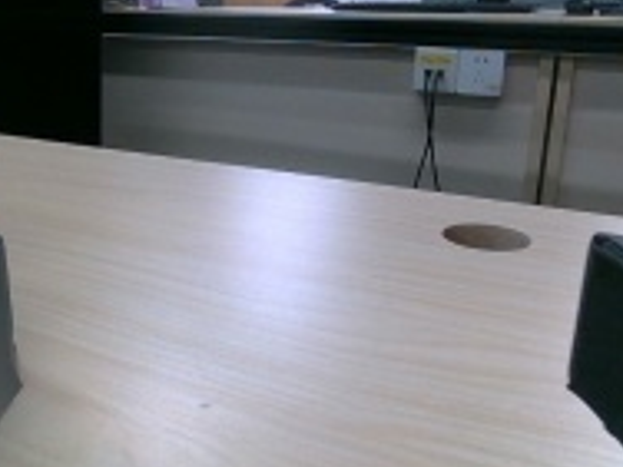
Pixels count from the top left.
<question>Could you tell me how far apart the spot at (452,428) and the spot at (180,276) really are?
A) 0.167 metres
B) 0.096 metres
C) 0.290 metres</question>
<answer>A)</answer>
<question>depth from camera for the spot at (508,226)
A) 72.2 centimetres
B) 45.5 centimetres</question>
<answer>B)</answer>
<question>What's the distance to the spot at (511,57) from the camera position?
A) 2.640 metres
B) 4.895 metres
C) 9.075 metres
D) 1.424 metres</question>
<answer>D)</answer>
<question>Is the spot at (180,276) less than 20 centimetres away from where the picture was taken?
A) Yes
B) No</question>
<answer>B)</answer>
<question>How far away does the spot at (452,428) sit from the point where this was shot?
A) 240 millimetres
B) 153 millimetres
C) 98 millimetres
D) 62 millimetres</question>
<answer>A)</answer>
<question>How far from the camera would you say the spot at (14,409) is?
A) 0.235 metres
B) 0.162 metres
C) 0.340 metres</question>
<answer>A)</answer>
